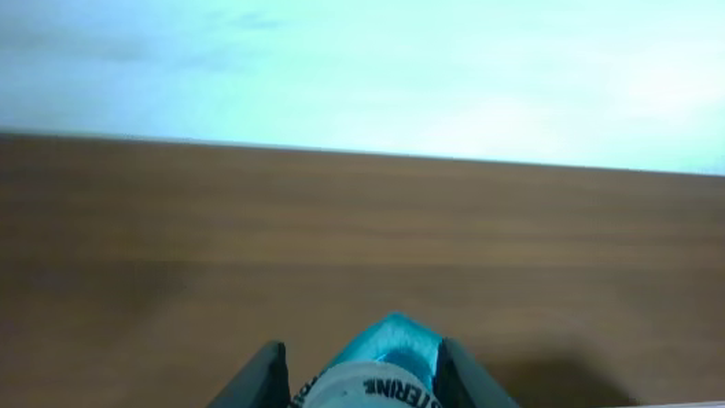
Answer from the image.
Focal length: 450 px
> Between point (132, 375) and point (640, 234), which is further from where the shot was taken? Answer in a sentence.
Comparing point (640, 234) with point (132, 375), the object at greater depth is point (640, 234).
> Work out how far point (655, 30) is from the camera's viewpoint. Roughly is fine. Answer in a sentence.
Judging by eye, point (655, 30) is 415 mm from the camera.
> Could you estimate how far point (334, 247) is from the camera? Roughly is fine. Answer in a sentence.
Point (334, 247) sits 477 mm from the camera.
